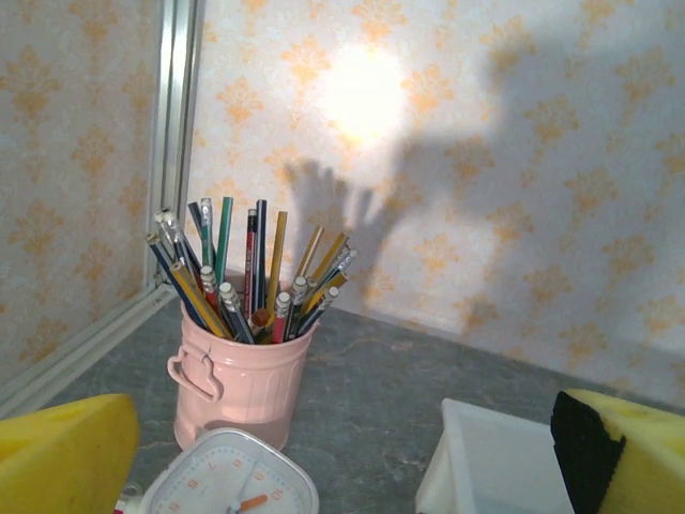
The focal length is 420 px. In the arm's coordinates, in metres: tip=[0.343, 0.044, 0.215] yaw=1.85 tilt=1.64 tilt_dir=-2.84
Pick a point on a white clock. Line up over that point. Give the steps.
White clock: at (229, 473)
Going straight down, the gripper lands: below the picture
Offset right in the picture ≈ -0.034 m
Offset up in the picture ≈ 0.118 m
Picture right, in the arm's axes = (cos(yaw), sin(yaw)) = (cos(1.85), sin(1.85)) = (-0.276, 0.961)
Picture up, in the arm's axes = (-sin(yaw), cos(yaw)) = (-0.961, -0.276)
Move = offset right · picture right + offset up · picture up = -0.034 · (-0.276, 0.961) + 0.118 · (-0.961, -0.276) = (-0.104, -0.065) m
Goal = tip + move = (0.343, 0.044) + (-0.104, -0.065) = (0.239, -0.021) m
Length of the move = √((-0.104)² + (-0.065)²) = 0.123 m
Already lined up (within 0.02 m)? 0.123 ≥ 0.02, so no
